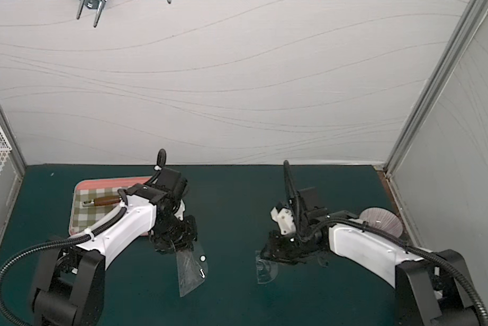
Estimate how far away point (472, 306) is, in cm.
51.6
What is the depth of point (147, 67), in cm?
99.5
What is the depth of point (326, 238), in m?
0.707
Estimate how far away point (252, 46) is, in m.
0.966
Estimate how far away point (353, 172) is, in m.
1.259
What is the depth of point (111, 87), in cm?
106.0
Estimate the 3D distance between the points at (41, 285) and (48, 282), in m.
0.016
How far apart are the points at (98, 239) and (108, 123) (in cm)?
62.7
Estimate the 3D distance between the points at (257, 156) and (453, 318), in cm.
80.3
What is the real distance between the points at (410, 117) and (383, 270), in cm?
73.0
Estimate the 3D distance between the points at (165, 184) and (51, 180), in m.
0.562
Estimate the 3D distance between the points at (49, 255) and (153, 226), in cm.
21.0
